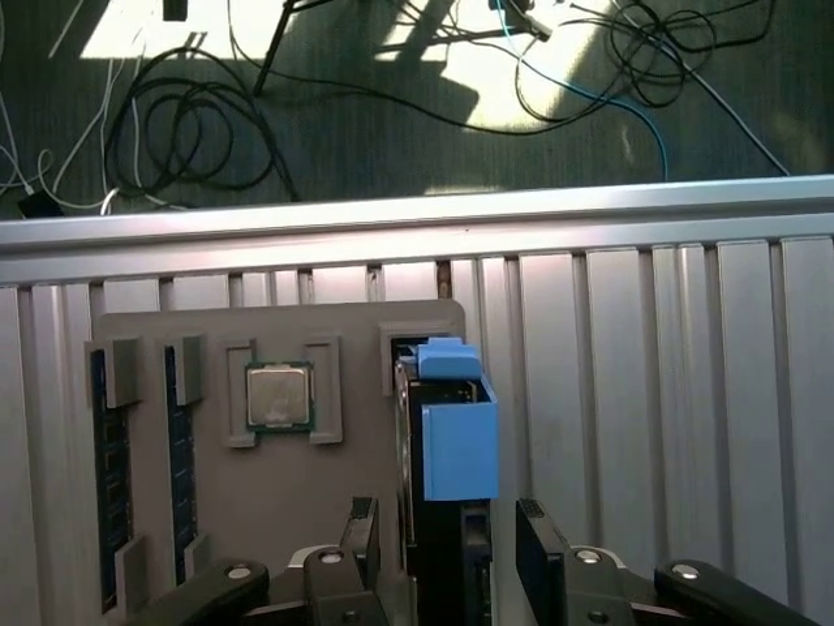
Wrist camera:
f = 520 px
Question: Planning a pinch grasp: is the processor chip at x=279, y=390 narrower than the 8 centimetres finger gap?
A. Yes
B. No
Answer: A. Yes

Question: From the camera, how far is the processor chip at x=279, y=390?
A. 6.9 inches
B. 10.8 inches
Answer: B. 10.8 inches

